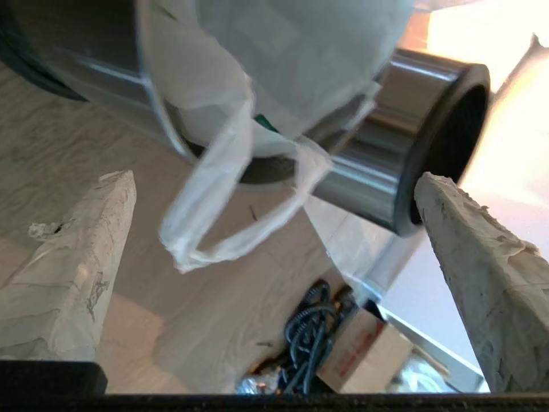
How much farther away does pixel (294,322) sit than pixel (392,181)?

69.4cm

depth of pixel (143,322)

65.2cm

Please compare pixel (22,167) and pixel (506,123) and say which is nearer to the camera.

pixel (22,167)

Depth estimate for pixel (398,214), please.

40.7cm

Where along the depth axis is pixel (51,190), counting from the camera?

43.7cm

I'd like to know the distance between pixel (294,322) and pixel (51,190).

80.5cm

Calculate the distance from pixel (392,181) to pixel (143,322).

50.6cm

